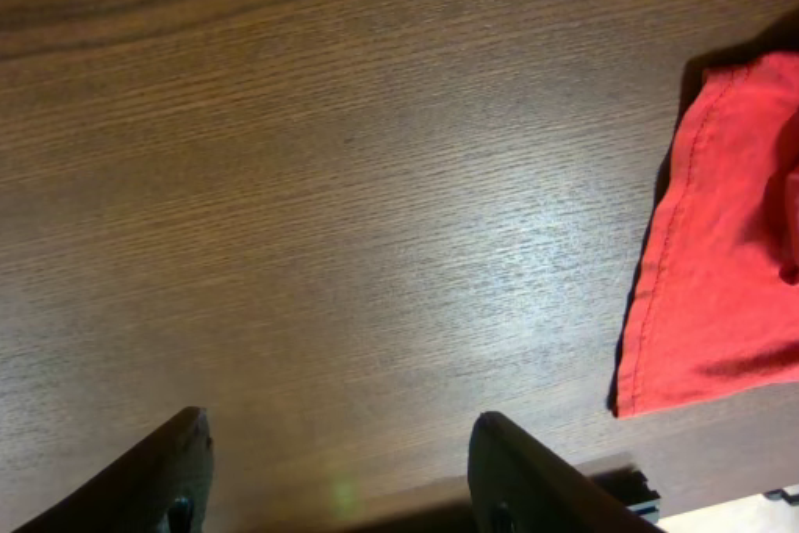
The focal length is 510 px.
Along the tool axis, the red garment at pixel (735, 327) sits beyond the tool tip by 6.6 in.
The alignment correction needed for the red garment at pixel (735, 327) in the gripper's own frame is 8.7 in to the right and 3.3 in down.
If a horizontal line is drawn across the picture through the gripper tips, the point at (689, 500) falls below it.
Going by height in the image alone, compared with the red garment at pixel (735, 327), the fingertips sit lower.
